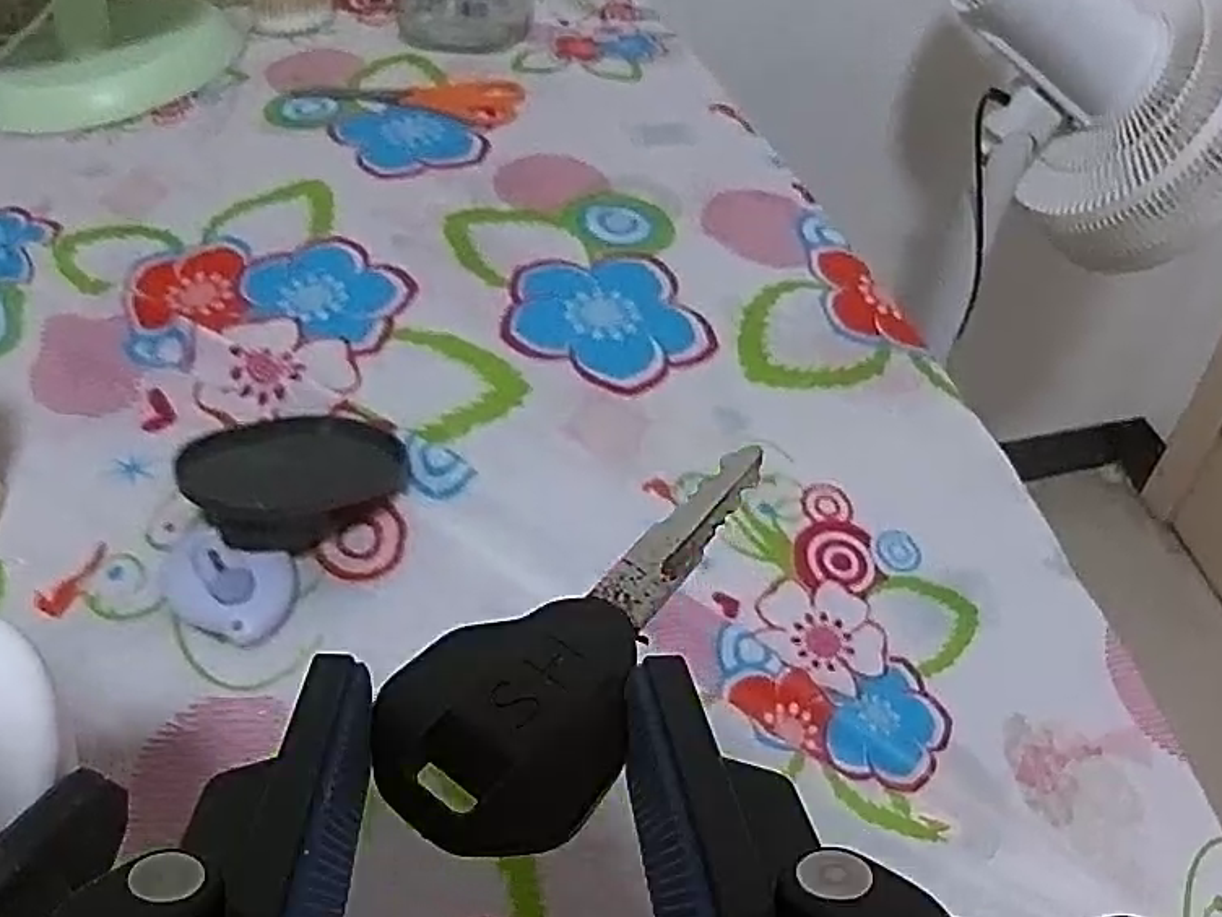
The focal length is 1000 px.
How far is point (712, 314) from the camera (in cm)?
38.1
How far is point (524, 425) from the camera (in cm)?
33.8
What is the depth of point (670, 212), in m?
0.43
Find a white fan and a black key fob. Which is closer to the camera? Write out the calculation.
White fan: at (1149, 116), depth ≈ 57.2 cm
Black key fob: at (499, 740), depth ≈ 11.4 cm
Comparison: 11.4 < 57.2
Closer: black key fob
